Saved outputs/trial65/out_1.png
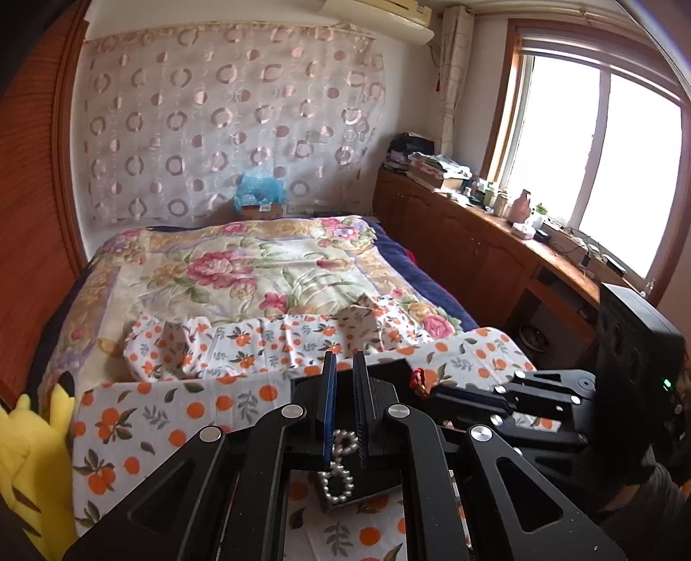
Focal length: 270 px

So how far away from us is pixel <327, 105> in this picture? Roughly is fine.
Relative to the camera, pixel <327, 105> sits at a depth of 62 in.
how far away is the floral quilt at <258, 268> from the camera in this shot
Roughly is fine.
From the lens, the floral quilt at <258, 268> is about 38 in away.
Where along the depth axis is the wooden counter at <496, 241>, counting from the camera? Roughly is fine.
In camera coordinates, the wooden counter at <496, 241> has a depth of 49 in.
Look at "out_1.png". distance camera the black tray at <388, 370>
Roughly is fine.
As far as I can tell, the black tray at <388, 370> is 11 in from the camera.
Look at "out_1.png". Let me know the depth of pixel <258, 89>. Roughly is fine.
The distance between the camera and pixel <258, 89> comes out to 52 in.
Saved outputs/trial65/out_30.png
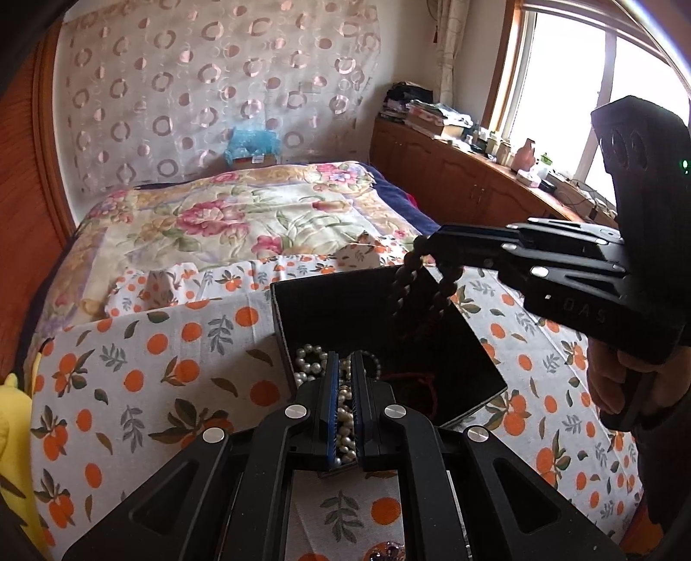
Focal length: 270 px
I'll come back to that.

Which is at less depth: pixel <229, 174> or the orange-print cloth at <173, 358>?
Comparing how far pixel <229, 174> and the orange-print cloth at <173, 358> are from the camera, the nearer is the orange-print cloth at <173, 358>.
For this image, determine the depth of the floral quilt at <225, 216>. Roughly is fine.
The picture puts the floral quilt at <225, 216> at a depth of 33 in.
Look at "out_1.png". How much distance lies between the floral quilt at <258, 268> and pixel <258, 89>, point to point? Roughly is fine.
The direct distance between the floral quilt at <258, 268> and pixel <258, 89> works out to 53 in.
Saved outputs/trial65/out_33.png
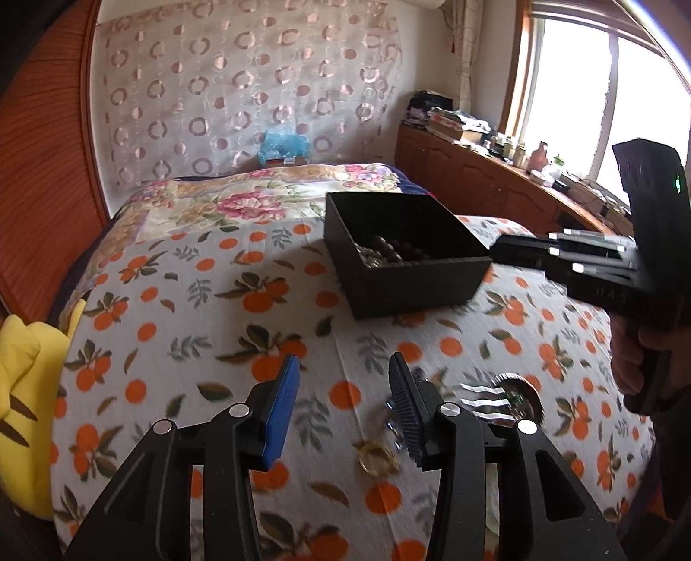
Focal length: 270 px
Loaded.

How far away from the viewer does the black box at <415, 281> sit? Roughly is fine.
Along the camera's viewing axis, the black box at <415, 281> is 8 in out.
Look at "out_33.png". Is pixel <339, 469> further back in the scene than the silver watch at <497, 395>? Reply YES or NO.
NO
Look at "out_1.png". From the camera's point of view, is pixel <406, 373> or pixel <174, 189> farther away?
Measured from the camera, the farther of pixel <174, 189> and pixel <406, 373> is pixel <174, 189>.
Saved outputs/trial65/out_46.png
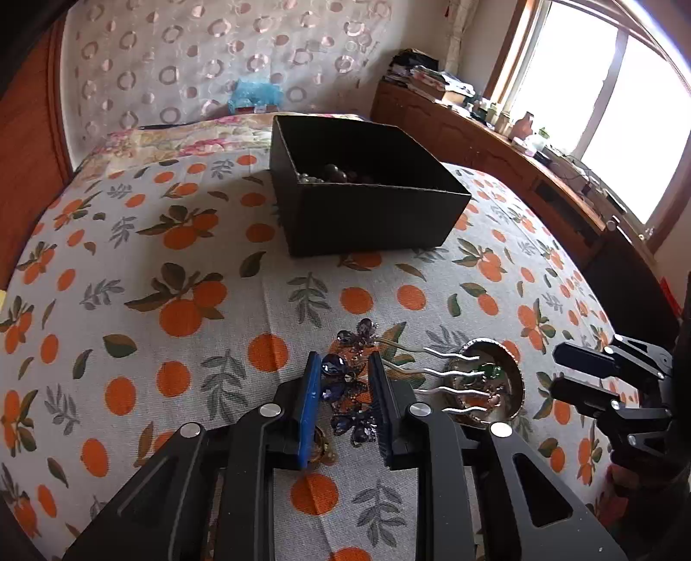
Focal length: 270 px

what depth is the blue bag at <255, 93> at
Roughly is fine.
The depth of the blue bag at <255, 93> is 54 in.
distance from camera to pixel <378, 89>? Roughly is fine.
Looking through the camera, pixel <378, 89> is about 66 in away.
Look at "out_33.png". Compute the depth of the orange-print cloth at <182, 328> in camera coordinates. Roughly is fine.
The z-distance from the camera to the orange-print cloth at <182, 328> is 7 in.
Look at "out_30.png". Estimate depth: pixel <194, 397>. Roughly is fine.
In camera coordinates, pixel <194, 397> has a depth of 6 in.
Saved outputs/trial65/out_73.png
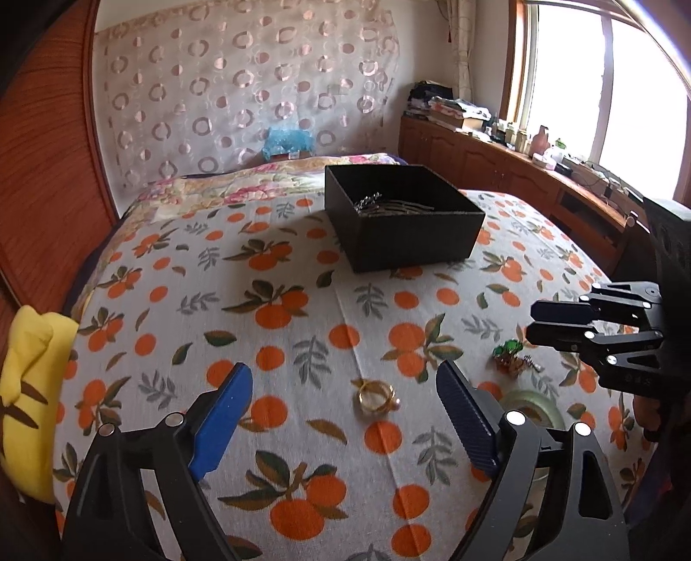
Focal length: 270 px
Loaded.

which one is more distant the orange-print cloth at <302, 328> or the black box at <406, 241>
From the camera's viewpoint, the farther of the orange-print cloth at <302, 328> and the black box at <406, 241> is the black box.
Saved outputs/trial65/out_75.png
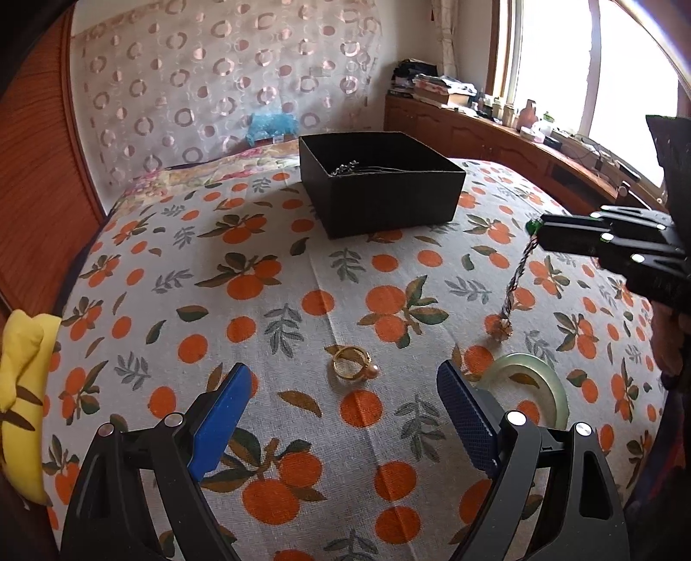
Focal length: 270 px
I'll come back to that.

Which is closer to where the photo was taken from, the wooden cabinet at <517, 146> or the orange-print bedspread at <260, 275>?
In the depth comparison of the wooden cabinet at <517, 146> and the orange-print bedspread at <260, 275>, the closer one is the orange-print bedspread.
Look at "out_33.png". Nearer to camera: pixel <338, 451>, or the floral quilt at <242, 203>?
Comparing pixel <338, 451> and the floral quilt at <242, 203>, the smaller distance from the camera belongs to pixel <338, 451>.
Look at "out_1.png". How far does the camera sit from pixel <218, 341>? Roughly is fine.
The picture puts pixel <218, 341> at a depth of 24 in.
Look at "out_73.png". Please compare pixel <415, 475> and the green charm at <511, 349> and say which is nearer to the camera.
Of pixel <415, 475> and the green charm at <511, 349>, nearest the camera position is pixel <415, 475>.
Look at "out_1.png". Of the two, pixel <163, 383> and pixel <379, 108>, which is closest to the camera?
Of pixel <163, 383> and pixel <379, 108>, nearest the camera position is pixel <163, 383>.
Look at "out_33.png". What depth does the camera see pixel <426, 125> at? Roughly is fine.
Pixel <426, 125> is at a depth of 67 in.
